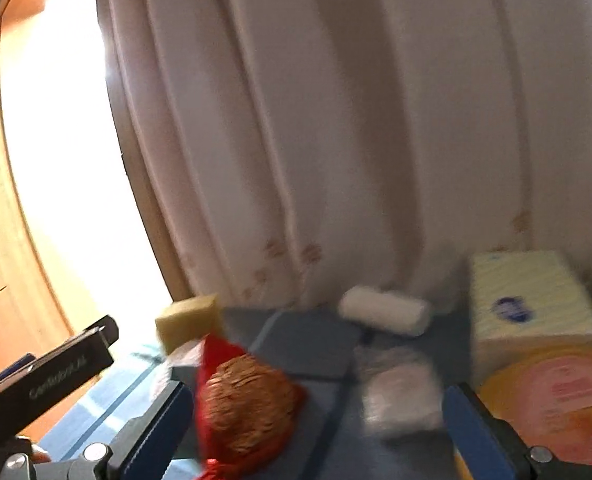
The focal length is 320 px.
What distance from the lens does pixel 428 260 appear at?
0.913ft

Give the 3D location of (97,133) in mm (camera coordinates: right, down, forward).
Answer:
(-489, -285, 668)

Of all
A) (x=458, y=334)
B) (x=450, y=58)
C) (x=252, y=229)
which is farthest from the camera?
(x=252, y=229)

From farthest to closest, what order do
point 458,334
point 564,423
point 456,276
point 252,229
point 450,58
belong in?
1. point 252,229
2. point 456,276
3. point 458,334
4. point 450,58
5. point 564,423

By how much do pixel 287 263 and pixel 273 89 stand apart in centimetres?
17.1

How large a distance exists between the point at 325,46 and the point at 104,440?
369 mm

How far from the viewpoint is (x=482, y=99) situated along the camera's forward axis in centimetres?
20.4

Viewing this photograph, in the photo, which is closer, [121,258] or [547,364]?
[547,364]

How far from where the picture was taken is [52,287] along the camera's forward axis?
899mm

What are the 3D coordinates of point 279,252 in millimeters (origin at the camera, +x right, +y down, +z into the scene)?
(-17, 12, 324)

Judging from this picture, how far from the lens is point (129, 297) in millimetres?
972

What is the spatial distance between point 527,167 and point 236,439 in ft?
0.964

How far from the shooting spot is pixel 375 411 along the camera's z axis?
171 mm

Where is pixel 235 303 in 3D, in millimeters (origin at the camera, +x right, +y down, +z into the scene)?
(-73, 75, 376)

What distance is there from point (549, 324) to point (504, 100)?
0.556 feet

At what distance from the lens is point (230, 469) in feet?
0.451

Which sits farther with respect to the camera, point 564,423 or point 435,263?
point 435,263

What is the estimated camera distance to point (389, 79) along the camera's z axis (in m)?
0.224

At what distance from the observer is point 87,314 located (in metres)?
1.023

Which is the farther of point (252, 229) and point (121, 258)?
point (121, 258)

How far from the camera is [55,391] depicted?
109mm

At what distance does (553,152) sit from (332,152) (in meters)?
0.187

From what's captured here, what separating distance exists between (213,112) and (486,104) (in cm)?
22.7
